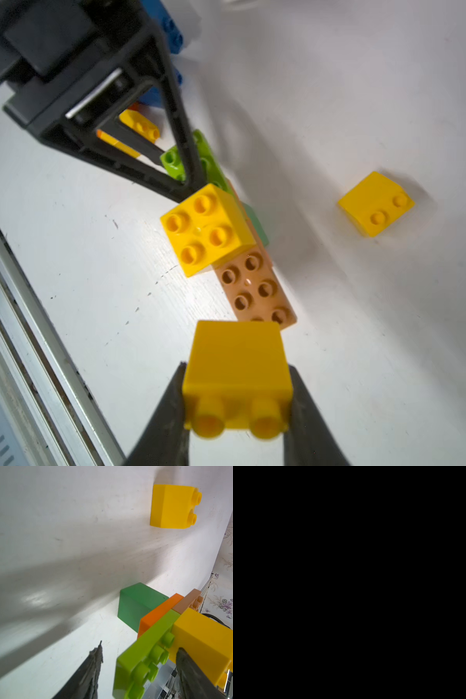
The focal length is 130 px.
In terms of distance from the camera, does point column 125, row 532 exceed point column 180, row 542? No.
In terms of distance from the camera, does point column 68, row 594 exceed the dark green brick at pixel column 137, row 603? No.
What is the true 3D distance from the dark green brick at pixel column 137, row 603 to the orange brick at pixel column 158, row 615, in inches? 1.0
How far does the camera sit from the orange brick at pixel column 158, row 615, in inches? 4.1
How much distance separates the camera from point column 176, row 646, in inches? 3.5
